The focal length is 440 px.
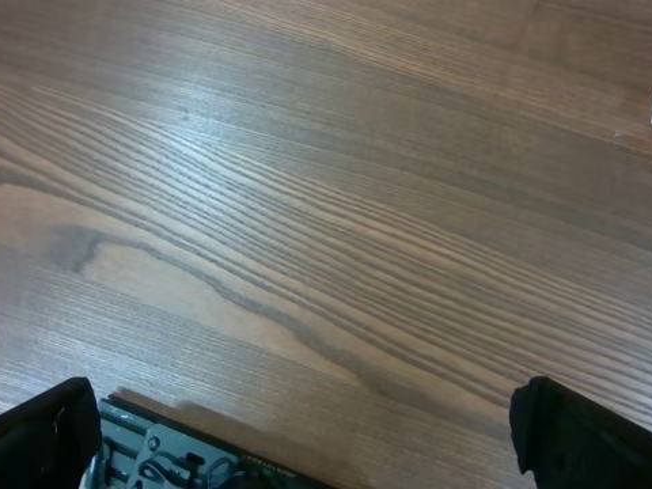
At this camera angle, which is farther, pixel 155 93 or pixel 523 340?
pixel 155 93

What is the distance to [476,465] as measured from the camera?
359 mm

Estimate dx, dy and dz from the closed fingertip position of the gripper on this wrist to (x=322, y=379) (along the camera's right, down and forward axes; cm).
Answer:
(0.1, 8.0, 27.5)

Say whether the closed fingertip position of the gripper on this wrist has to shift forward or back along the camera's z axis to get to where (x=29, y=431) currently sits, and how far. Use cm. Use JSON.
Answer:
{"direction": "back", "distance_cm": 2.3}

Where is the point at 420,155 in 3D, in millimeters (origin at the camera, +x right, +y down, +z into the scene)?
(82, -77, 387)

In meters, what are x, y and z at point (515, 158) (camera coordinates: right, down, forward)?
(0.163, -0.074, 0.384)

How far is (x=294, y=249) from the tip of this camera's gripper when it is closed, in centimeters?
29.0

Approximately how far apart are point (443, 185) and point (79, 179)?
329 millimetres

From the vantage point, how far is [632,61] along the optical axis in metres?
0.390

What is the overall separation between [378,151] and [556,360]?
0.750 feet

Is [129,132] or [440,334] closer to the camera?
[440,334]

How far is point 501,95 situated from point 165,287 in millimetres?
341

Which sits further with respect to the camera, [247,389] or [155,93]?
[155,93]

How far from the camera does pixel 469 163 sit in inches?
15.16

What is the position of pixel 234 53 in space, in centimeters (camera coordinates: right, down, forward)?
(-8.5, -17.6, 40.4)

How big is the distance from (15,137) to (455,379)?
1.495ft

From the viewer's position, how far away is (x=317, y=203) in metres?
0.386

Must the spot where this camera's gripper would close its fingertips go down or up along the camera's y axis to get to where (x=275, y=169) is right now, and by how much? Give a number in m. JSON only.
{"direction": "up", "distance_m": 0.101}

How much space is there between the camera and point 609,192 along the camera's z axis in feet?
1.241

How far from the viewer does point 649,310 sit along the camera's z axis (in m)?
0.367

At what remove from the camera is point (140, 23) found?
41.1 cm

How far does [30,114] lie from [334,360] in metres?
0.365

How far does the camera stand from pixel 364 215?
38.4cm

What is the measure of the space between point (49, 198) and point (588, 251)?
0.478m

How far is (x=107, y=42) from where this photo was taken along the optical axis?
1.347 ft
